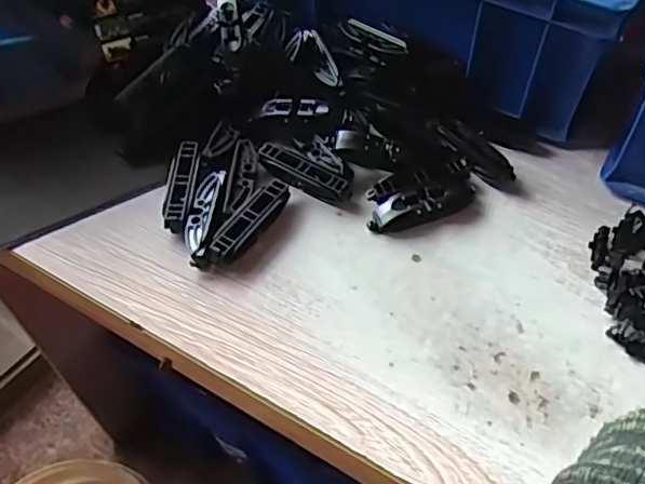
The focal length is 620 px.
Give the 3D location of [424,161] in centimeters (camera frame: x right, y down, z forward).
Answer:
(7.6, -6.0, 45.7)

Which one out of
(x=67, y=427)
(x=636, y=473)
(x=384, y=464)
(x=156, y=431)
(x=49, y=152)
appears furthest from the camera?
(x=67, y=427)

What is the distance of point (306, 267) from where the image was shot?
426 mm

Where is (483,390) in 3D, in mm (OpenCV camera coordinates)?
(97, 89, 368)

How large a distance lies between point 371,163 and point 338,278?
0.095 meters

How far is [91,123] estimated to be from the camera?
52.0cm

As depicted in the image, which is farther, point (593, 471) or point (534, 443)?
point (534, 443)

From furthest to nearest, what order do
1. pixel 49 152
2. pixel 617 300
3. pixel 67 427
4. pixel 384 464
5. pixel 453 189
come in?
pixel 67 427 > pixel 49 152 > pixel 453 189 > pixel 617 300 > pixel 384 464

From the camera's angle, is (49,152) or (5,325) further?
(5,325)

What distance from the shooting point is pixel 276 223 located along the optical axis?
44.4 centimetres

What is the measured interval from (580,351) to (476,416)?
82 millimetres

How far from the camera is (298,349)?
38.6 centimetres

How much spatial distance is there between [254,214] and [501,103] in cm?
21.7

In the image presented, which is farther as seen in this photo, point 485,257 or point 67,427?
point 67,427

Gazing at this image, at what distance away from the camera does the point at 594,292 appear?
1.337ft

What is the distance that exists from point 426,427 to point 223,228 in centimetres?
18.5

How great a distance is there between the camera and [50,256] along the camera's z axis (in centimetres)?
43.4

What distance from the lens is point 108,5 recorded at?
0.496m

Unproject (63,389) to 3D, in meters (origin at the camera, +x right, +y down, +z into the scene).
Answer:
(-0.479, 0.272, 1.147)

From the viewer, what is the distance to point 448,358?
38.1 cm

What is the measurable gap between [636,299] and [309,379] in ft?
0.711

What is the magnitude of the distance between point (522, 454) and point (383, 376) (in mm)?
90

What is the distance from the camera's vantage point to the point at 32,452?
1.082 m
